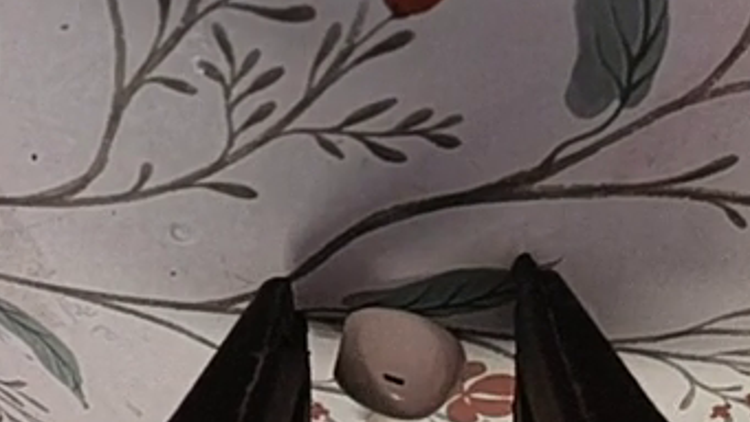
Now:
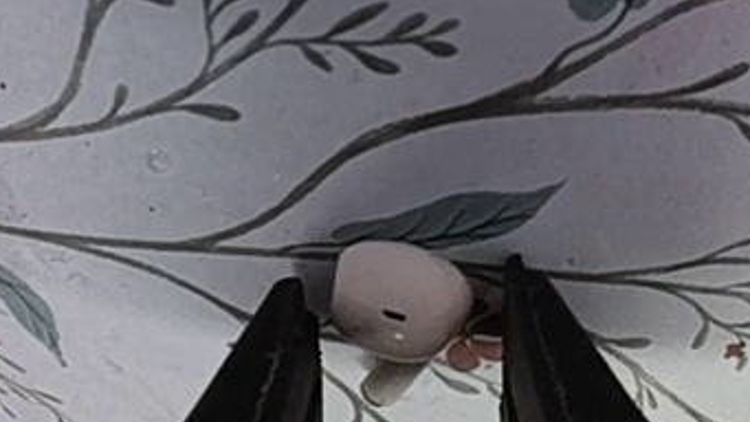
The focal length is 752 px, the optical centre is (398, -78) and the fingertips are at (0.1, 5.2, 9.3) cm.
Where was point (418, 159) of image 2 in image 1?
[422, 237]
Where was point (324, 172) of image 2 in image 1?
[334, 247]
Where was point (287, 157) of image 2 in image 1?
[300, 232]
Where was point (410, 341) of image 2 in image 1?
[408, 403]
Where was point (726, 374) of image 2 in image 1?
out of view
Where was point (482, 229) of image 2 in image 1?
[481, 301]
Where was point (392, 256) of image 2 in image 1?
[395, 322]
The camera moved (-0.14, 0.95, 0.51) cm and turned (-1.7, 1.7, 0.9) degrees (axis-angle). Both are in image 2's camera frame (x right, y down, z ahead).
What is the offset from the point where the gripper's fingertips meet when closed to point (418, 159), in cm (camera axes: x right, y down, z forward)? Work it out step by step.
In image 1: (422, 237)
Lens distortion: too large to triangulate
Estimated depth ~ 8.9 cm
Right of the camera = (x - centre x) * depth / focal length = (418 - 398) * 8.9 / 752 = 0.2 cm
Down from the camera = (y - centre y) * depth / focal length = (159 - (-78)) * 8.9 / 752 = 2.8 cm
Offset = (right, down, depth) - fingertips = (0.2, 2.8, 8.9) - (0.1, 5.2, 9.3) = (0.1, -2.4, -0.4) cm
Between the fingers? no
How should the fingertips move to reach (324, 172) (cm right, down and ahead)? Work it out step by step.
In image 1: (334, 247)
Lens distortion: too large to triangulate
Estimated depth ~ 9.0 cm
Right of the camera = (x - centre x) * depth / focal length = (324 - 398) * 9.0 / 752 = -0.9 cm
Down from the camera = (y - centre y) * depth / focal length = (172 - (-78)) * 9.0 / 752 = 3.0 cm
Offset = (right, down, depth) - fingertips = (-0.9, 3.0, 9.0) - (0.1, 5.2, 9.3) = (-1.0, -2.2, -0.3) cm
Between the fingers? no
